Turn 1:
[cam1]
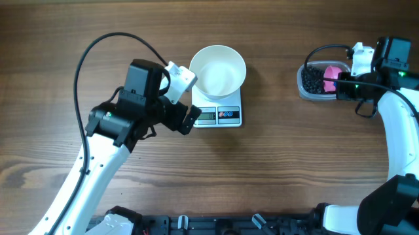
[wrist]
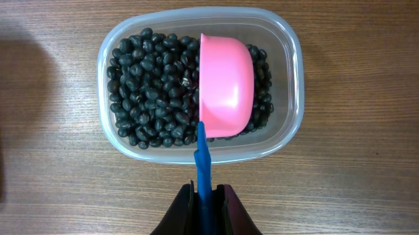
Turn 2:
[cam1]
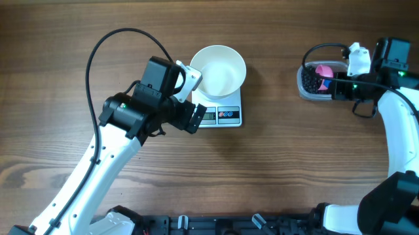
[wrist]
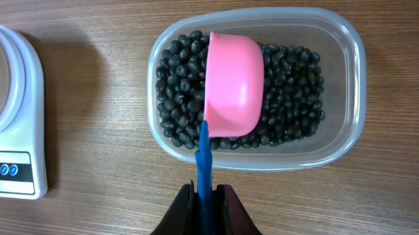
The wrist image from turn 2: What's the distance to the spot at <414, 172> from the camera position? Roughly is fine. 205 millimeters.
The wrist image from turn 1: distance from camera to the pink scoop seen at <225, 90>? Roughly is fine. 136 millimeters.
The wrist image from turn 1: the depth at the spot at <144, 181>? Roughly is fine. 244 millimeters.
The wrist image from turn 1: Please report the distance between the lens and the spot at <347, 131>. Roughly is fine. 235 millimeters.
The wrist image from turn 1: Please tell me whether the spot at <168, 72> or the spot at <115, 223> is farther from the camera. The spot at <115, 223>.
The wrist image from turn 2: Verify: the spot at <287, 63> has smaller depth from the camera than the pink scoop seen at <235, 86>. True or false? False.
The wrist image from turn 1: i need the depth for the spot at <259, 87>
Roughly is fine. 208 millimeters.
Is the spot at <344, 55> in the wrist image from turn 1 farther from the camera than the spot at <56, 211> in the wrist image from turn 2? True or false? False.
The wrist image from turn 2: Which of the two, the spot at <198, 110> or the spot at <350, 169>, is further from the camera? The spot at <350, 169>.
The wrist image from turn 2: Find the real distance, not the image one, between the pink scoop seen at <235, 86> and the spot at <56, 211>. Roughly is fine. 292 millimeters.
